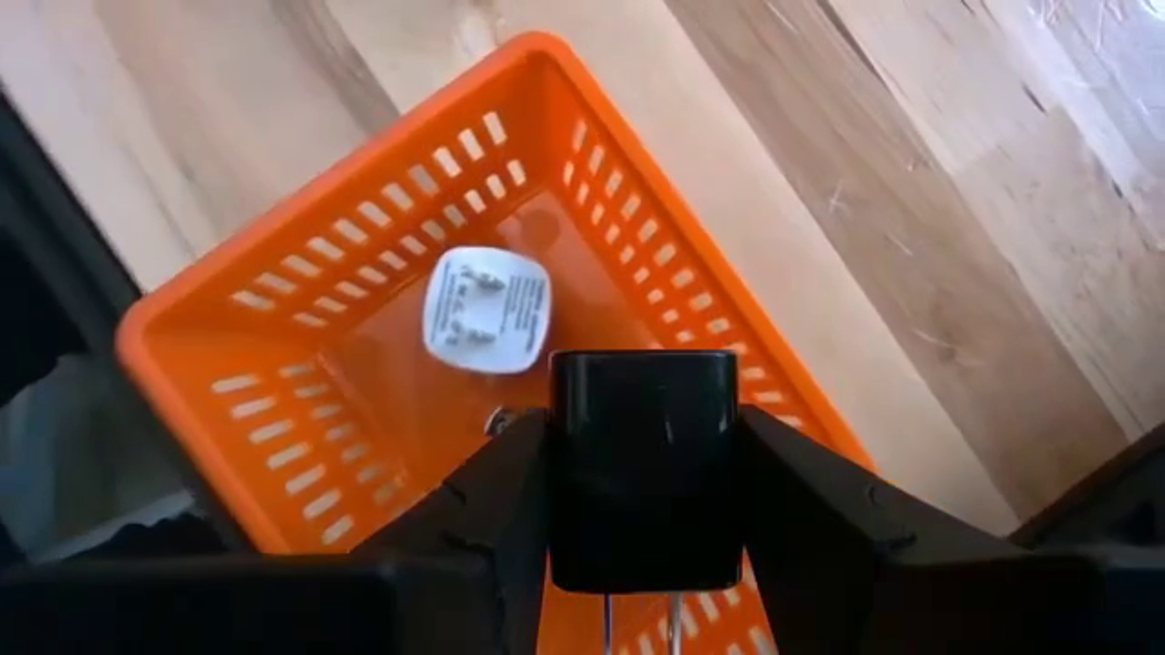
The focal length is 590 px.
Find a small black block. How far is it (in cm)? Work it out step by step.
Location: (641, 437)
Edge pixels: (640, 349), (646, 593)
Size in pixels = √((646 - 640)² + (593 - 349)²) = 244 px
Actual size ≈ 4.0 cm
Depth = focal length · actual size / size in pixels = 590 · 4.0 / 244 = 9.7 cm
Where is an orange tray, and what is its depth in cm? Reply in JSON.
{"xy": [275, 310], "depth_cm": 15.0}
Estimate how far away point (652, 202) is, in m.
0.129
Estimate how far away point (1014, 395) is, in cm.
18.8
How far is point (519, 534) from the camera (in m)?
0.071
